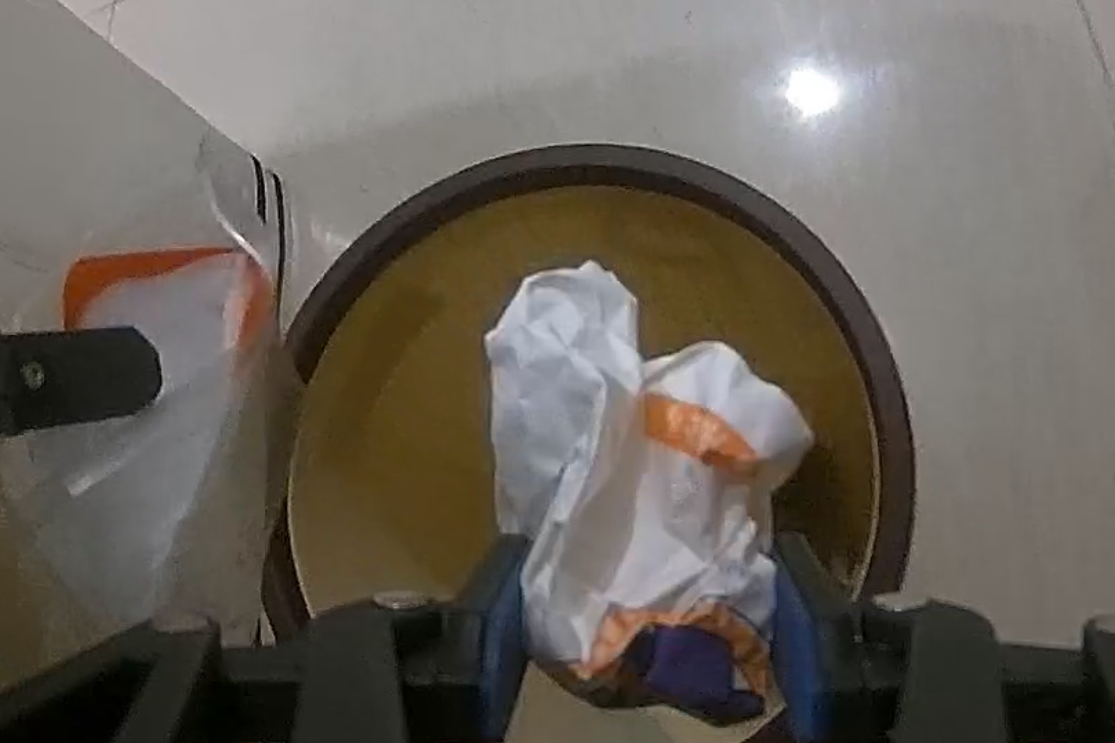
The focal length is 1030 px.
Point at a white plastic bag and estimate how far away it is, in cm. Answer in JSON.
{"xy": [639, 479], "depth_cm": 13.3}
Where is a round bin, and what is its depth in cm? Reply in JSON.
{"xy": [387, 503], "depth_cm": 45.0}
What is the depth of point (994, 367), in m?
0.58
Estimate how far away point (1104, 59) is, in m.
0.62
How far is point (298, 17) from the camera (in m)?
0.78
